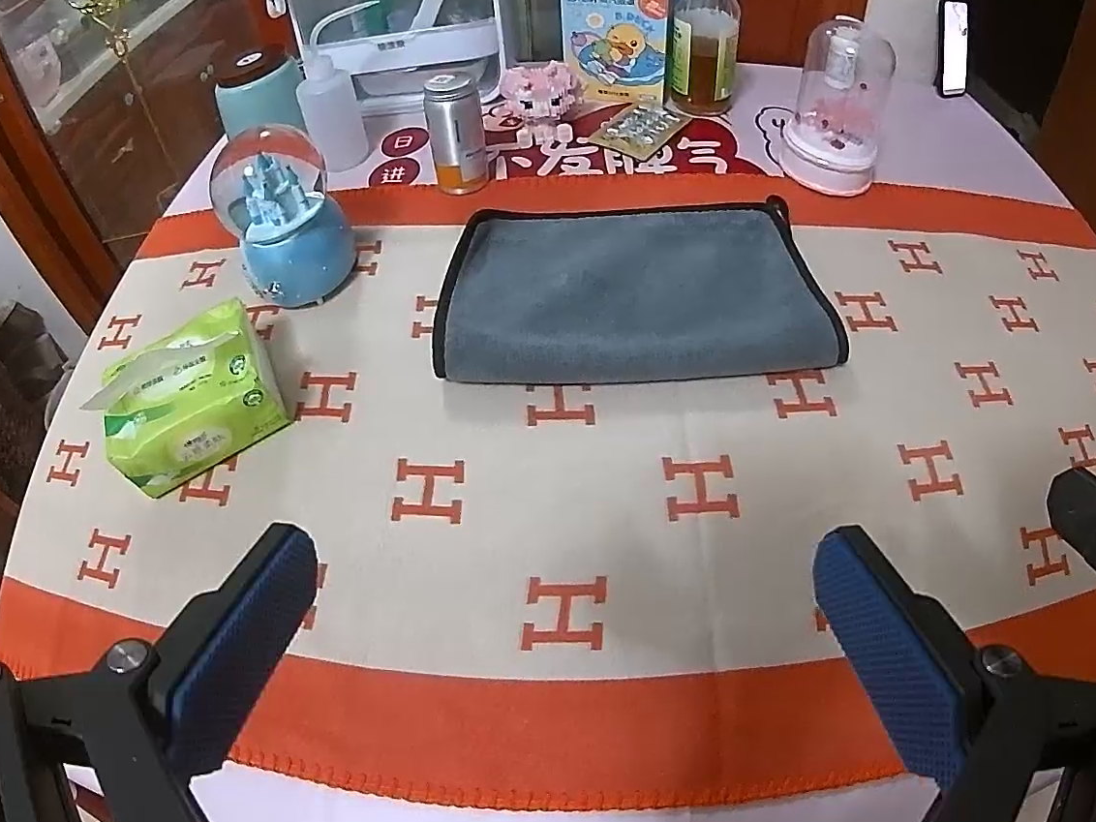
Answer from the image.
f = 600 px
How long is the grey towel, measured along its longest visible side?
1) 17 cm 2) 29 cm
2
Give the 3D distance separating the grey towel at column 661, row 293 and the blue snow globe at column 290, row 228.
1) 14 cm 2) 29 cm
2
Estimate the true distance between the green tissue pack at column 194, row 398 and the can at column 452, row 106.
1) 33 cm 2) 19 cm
1
